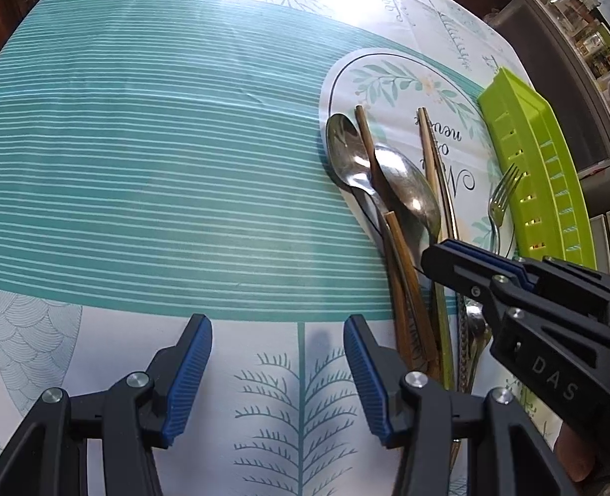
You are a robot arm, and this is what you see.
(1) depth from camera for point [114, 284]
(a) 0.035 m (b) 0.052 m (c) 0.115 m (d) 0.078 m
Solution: c
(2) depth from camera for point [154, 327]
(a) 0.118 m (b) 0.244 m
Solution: a
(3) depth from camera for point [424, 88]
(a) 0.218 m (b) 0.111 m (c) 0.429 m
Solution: a
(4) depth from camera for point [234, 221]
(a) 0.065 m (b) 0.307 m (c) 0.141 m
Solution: c
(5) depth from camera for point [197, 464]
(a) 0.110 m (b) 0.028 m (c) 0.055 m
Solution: a
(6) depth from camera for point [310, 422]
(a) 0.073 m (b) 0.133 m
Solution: b
